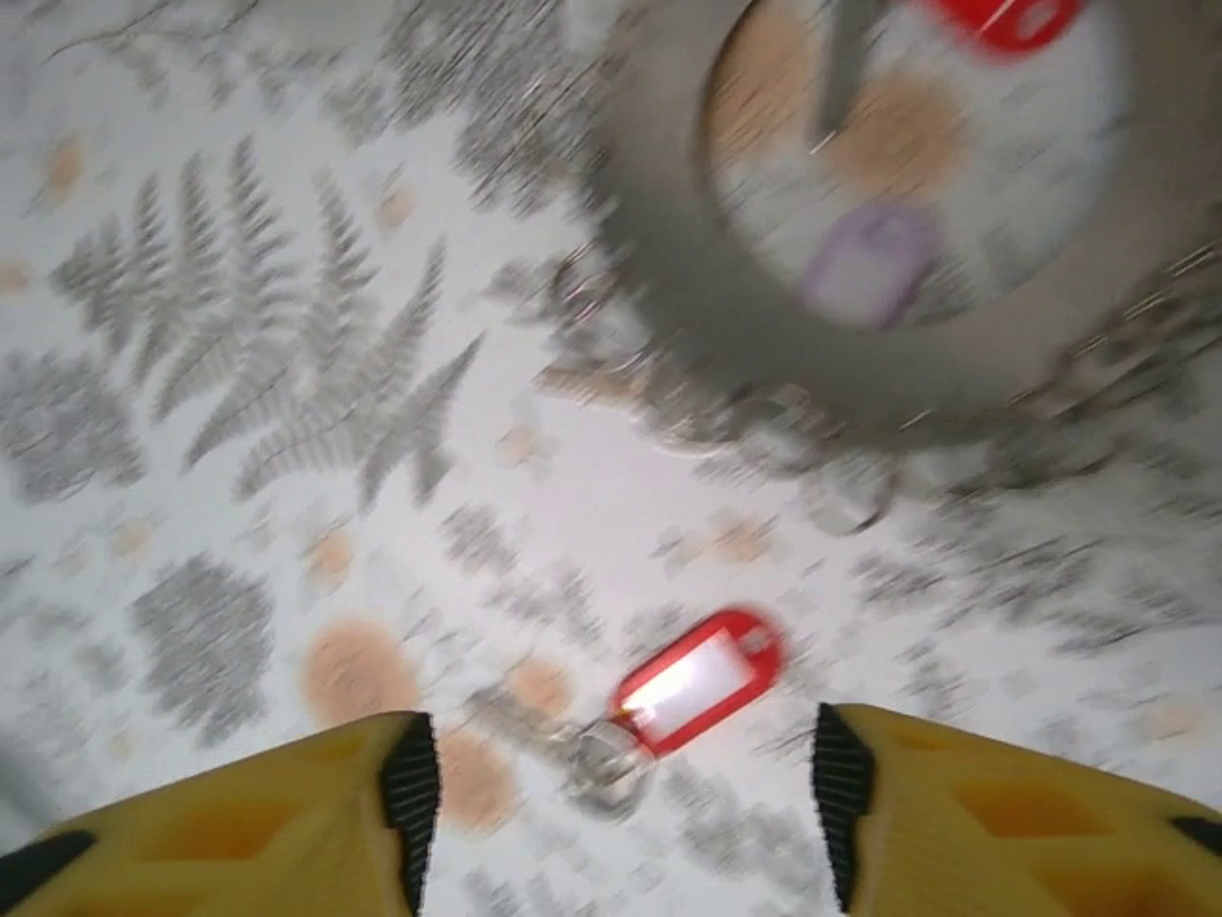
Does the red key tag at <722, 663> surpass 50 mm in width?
No
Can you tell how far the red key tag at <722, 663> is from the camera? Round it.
0.19 m
